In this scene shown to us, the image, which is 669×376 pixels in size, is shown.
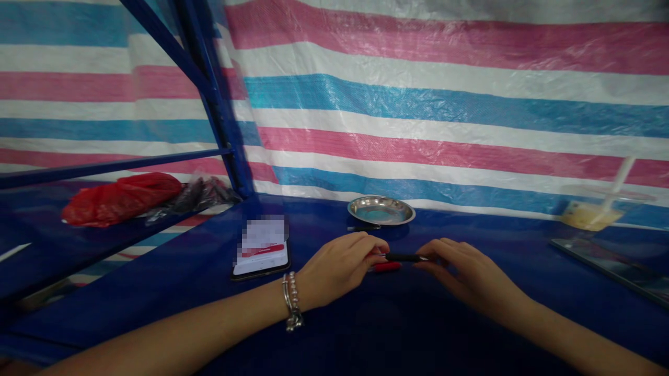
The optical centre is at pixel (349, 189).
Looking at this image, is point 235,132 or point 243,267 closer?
point 243,267

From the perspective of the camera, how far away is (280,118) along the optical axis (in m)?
0.42

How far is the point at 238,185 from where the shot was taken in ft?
1.61

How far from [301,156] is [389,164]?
0.23 metres

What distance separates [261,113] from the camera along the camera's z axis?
42.1cm

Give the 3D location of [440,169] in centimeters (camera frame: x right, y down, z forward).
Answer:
(22.6, -6.7, 42.1)

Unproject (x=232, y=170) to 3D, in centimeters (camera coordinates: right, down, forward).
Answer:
(-31.6, -7.3, 46.3)

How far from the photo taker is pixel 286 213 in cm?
53.3

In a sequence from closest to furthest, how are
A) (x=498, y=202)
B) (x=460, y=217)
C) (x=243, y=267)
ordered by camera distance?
(x=243, y=267) < (x=498, y=202) < (x=460, y=217)

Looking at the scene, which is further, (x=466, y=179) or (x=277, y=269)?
(x=466, y=179)

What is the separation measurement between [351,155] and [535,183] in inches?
18.25

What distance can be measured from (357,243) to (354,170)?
280mm

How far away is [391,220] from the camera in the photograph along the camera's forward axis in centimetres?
37.8

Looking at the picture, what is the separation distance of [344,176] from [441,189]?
10.18 inches

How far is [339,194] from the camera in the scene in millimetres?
482

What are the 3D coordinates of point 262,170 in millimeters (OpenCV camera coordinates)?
(-242, -73, 477)

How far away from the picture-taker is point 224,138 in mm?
417

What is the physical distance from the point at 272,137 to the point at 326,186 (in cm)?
22.1

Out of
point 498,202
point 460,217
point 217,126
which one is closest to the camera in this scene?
point 217,126

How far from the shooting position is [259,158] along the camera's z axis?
45.5cm

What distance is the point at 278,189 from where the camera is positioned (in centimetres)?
50.3

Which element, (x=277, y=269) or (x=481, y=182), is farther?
(x=481, y=182)

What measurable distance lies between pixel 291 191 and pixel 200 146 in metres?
0.31
